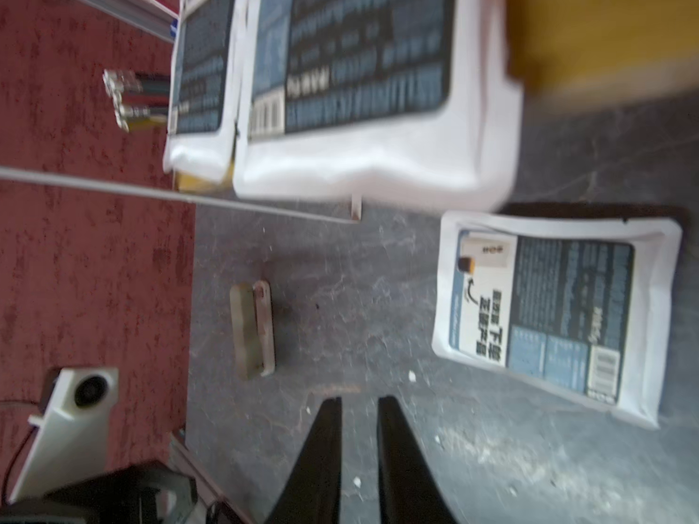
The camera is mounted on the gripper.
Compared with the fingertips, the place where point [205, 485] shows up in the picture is lower.
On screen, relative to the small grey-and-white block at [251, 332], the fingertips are lower.
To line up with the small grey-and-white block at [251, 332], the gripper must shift left.
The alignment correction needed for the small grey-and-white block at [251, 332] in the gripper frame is 125 mm left and 174 mm down.
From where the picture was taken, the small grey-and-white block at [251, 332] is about 373 mm away.
